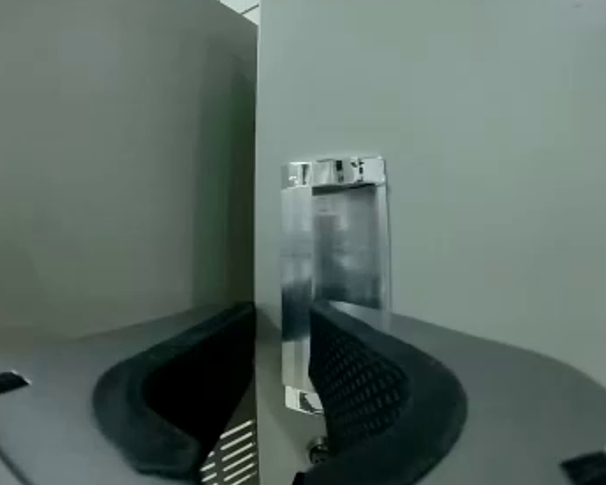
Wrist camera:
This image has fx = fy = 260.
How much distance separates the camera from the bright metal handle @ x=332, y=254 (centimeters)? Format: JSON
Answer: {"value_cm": 11.3}
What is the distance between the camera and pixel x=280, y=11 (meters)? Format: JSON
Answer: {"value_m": 0.097}
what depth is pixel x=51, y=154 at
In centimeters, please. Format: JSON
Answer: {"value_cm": 8.8}
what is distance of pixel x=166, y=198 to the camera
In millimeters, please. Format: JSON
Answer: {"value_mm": 137}
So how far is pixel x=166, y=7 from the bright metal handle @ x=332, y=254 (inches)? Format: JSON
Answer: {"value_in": 7.1}
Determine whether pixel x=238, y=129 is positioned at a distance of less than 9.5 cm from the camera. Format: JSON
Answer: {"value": false}
